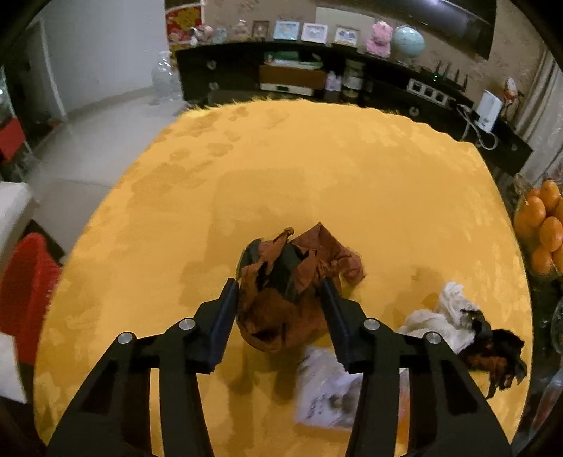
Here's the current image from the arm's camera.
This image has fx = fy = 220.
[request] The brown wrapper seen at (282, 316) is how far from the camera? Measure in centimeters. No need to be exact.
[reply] 11 cm
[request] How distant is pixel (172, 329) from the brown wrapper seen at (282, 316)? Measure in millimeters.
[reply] 57 mm
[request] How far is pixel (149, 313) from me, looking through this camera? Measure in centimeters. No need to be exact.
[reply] 14 cm
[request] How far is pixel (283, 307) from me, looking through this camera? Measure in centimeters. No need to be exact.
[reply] 11 cm
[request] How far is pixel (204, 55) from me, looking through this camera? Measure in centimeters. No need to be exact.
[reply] 85 cm
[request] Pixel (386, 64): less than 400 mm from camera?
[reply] Nope
